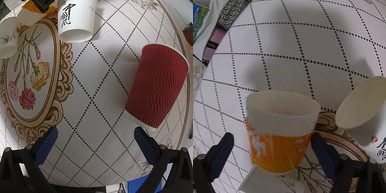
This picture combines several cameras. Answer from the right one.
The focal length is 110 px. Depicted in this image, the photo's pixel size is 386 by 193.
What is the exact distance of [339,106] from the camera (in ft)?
0.438

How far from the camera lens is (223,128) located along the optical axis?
0.621 ft

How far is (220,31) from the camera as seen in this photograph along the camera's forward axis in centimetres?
52.3

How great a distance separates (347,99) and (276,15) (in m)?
0.163

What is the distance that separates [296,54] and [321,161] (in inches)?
5.19

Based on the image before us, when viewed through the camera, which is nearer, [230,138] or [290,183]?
[230,138]

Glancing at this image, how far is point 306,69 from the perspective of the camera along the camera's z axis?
14.7 centimetres

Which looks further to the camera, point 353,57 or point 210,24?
point 210,24

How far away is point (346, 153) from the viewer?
0.461 ft

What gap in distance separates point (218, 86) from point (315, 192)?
0.282 m

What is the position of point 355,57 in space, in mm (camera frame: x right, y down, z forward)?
(94, -53, 130)

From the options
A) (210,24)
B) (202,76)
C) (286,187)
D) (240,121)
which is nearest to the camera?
(286,187)

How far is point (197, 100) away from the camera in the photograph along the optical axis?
0.670ft

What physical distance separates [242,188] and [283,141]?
4.22 inches

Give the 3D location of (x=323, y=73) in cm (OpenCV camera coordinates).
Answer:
(4.5, -3.0, 14.3)

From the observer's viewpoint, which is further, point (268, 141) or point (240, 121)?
point (240, 121)

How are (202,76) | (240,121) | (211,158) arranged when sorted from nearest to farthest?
1. (211,158)
2. (240,121)
3. (202,76)

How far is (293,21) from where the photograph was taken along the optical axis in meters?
0.144

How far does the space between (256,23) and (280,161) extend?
7.93 inches

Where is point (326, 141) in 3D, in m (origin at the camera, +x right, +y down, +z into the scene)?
(0.056, 0.063, 0.147)

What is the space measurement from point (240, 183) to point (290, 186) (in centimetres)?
16.5

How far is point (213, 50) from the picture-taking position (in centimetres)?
56.6

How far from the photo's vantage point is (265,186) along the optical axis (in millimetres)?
111
